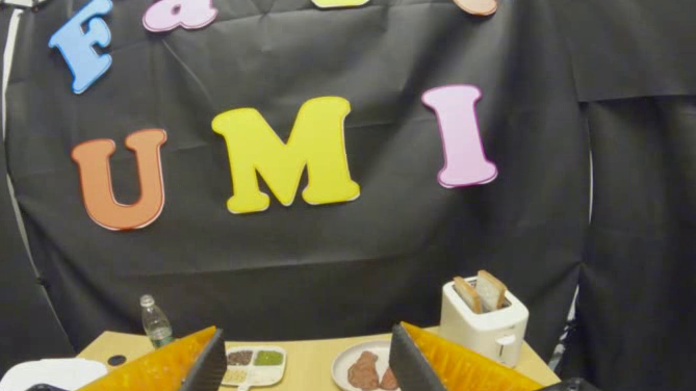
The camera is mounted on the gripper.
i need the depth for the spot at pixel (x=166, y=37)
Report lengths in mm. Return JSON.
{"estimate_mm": 775}
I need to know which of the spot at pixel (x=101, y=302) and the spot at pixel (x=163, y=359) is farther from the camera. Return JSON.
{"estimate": "spot at pixel (x=101, y=302)"}
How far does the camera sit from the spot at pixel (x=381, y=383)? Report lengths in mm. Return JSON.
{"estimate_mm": 579}
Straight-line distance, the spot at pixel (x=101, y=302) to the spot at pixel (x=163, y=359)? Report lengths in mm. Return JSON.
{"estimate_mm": 1060}
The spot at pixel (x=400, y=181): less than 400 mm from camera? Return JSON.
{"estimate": false}
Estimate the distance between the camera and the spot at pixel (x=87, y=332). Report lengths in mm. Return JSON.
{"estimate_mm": 792}
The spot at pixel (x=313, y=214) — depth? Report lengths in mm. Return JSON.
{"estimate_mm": 875}
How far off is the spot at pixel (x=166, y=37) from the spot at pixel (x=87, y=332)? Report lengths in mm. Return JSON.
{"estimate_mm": 1143}
